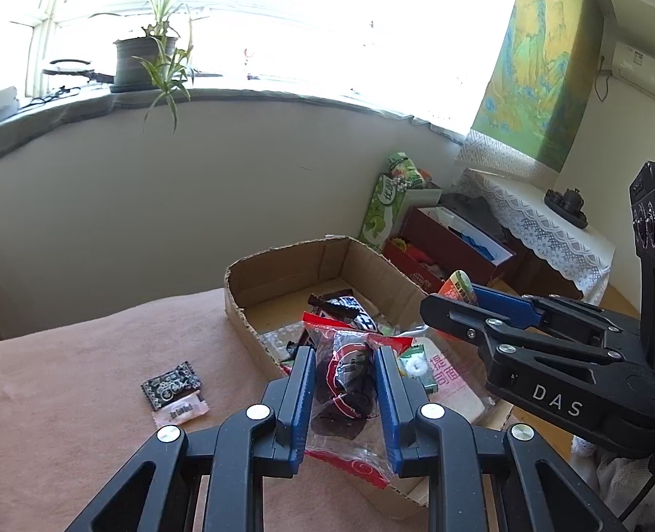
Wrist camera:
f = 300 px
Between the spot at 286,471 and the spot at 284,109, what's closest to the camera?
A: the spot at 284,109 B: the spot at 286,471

B

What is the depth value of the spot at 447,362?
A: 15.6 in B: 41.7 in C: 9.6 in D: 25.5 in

C

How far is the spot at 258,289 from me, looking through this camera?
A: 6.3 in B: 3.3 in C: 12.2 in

C

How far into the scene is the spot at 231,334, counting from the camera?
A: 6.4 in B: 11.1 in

B

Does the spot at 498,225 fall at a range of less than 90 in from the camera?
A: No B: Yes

B

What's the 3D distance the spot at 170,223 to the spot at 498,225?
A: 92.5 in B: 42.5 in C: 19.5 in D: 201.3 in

B

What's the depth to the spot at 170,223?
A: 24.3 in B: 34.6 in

A

